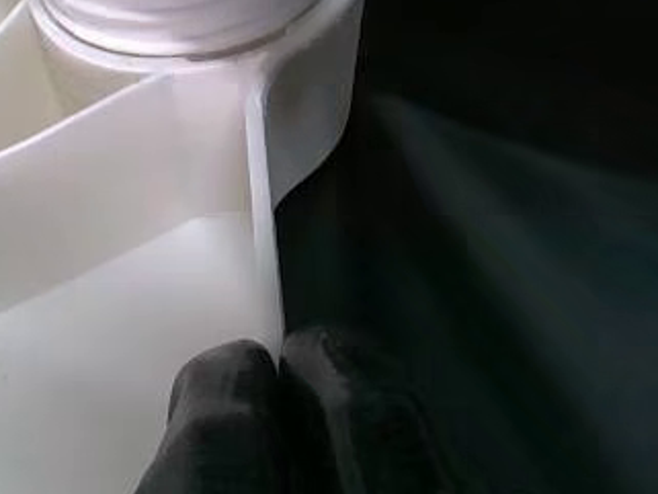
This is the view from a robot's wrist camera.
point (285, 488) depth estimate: 6.7 cm
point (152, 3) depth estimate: 12.6 cm
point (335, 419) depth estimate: 7.2 cm
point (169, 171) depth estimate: 15.1 cm
